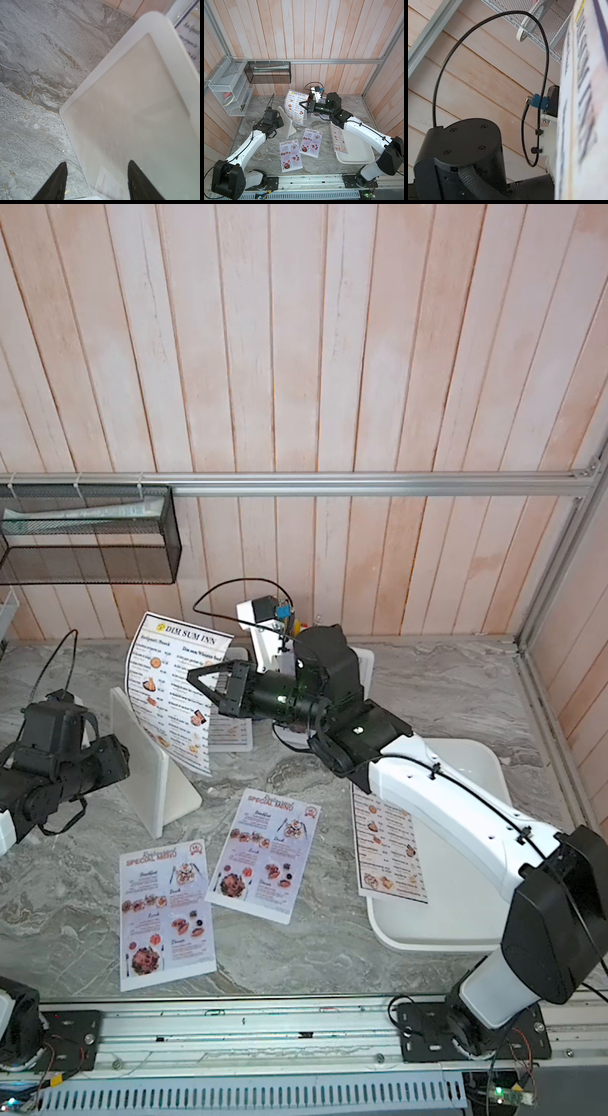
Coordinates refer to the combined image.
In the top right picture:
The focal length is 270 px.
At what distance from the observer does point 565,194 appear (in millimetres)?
81

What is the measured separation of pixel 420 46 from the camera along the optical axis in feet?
1.930

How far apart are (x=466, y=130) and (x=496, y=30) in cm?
40.1

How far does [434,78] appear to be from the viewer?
2.068ft

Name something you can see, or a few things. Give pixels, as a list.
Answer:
- sheet [604,144]

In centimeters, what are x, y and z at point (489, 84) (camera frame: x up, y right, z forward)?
(3.7, -3.9, 65.3)

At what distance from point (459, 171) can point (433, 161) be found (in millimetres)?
25

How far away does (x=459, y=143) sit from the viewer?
0.811ft

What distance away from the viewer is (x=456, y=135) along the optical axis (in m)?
0.257

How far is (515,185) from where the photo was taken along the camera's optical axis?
0.272 m

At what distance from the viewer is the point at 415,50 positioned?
0.588 meters

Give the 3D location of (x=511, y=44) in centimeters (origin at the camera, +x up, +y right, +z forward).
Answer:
(12.2, 1.1, 63.6)

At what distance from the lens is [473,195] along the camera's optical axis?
24.1cm
